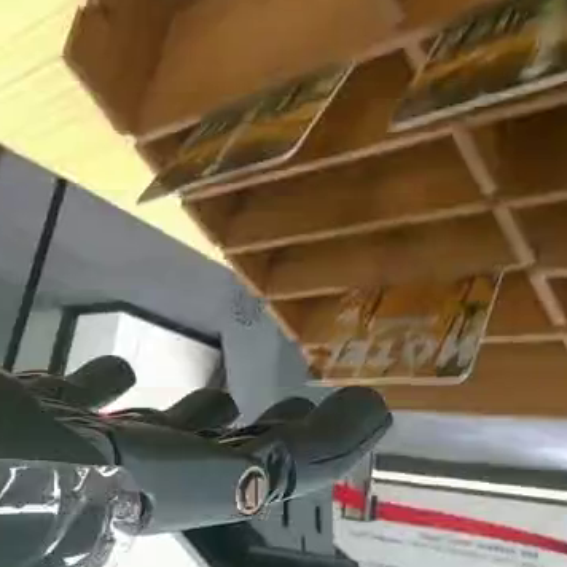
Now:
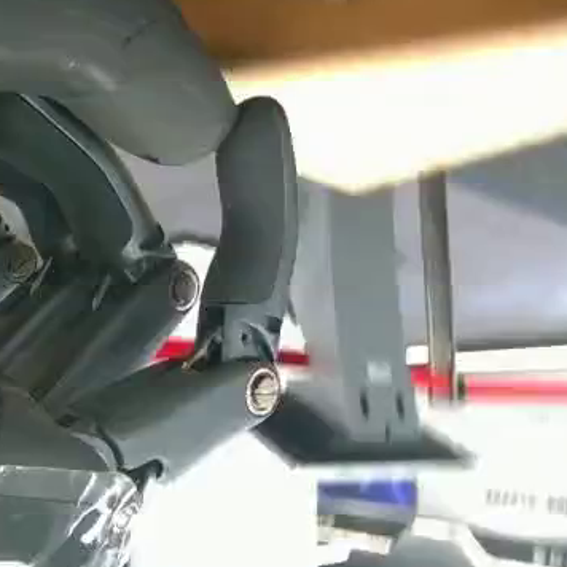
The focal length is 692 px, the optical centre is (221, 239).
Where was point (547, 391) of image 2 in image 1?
[451, 525]
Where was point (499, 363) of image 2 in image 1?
[402, 483]
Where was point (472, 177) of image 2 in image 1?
hidden
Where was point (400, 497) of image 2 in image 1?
out of view
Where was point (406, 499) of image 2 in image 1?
out of view
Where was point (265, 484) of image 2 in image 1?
out of view
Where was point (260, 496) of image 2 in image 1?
out of view
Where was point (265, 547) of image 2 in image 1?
out of view
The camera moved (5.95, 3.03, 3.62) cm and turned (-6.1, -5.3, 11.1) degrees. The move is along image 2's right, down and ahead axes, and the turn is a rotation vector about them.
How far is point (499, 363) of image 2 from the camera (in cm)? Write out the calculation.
In image 1: (402, 483)
Lens distortion: small
Corrected for the turn = (402, 483) rotated by (6.1, 5.3, -11.1) degrees = (503, 364)
Parallax in x = 503 - 499 = 4 px, too small to triangulate
Depth by eye ~ 746.9 cm
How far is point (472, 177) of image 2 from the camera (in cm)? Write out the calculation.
In image 1: hidden, so can't triangulate
Depth by eye ~ 272.9 cm
